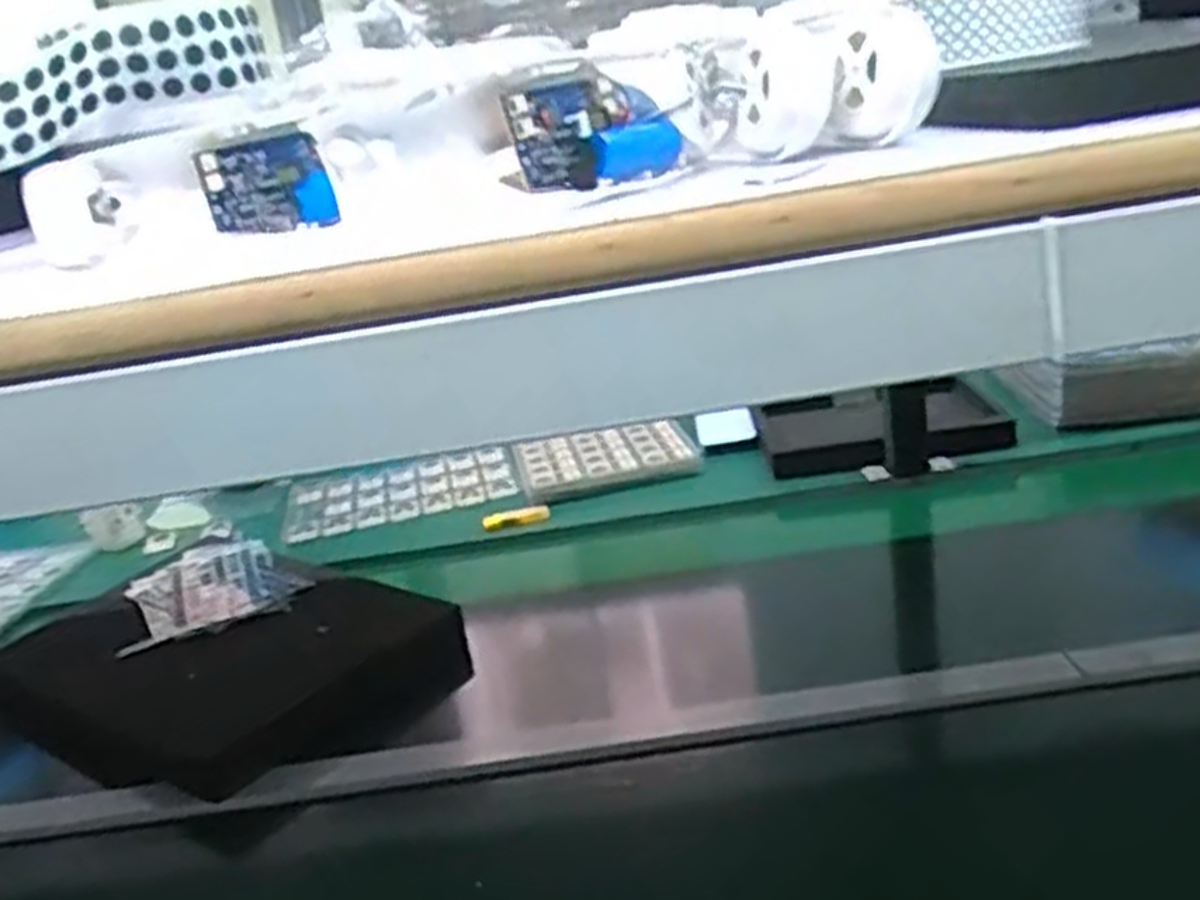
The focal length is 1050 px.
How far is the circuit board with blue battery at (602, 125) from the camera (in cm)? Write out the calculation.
Opposite edges: (508, 130), (679, 131)
Real size ≈ 6.3 cm
Size in the image = √((679 − 508)² + (131 − 130)²) = 171 px
Distance from the camera = focal length × real size ÷ size in the image = 1050 × 6.3 ÷ 171 = 38.7 cm
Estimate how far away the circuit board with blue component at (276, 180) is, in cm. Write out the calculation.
Opposite edges: (208, 207), (328, 173)
Real size ≈ 5.1 cm
Size in the image = √((328 − 208)² + (207 − 173)²) = 125 px
Distance from the camera = focal length × real size ÷ size in the image = 1050 × 5.1 ÷ 125 = 42.8 cm
